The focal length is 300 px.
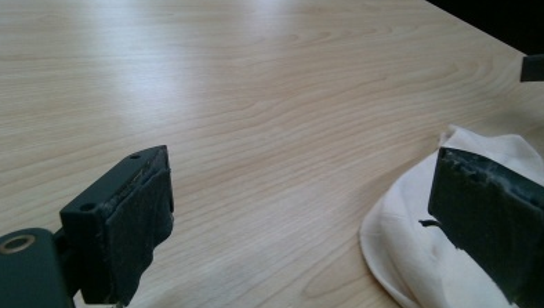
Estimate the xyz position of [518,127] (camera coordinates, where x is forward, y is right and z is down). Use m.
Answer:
(0.298, 0.246, -0.026)

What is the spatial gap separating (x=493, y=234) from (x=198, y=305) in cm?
10.8

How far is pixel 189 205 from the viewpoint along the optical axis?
0.155m

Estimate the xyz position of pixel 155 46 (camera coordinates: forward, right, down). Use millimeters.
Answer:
(253, -99, -91)

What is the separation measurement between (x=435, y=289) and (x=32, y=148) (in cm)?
21.0

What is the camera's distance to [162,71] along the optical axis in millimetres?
231

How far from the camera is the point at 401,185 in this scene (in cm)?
16.6

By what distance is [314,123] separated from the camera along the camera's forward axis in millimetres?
228

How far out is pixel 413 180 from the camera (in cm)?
17.6

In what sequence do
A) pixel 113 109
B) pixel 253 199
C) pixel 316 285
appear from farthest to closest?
1. pixel 113 109
2. pixel 253 199
3. pixel 316 285

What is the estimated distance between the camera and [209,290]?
0.129 meters

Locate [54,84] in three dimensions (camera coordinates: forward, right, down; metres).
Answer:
(0.195, -0.143, -0.045)

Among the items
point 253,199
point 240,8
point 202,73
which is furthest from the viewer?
point 240,8

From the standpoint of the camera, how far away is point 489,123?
29.0cm

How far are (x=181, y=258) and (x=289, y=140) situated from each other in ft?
0.350

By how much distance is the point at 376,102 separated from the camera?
0.268 meters

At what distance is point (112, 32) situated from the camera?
0.253m

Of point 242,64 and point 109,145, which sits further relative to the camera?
point 242,64

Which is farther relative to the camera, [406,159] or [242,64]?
[242,64]

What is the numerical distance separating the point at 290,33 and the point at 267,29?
2.6cm

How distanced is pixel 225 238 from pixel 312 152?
0.087 metres

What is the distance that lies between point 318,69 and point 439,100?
127 millimetres

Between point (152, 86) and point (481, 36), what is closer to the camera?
point (152, 86)
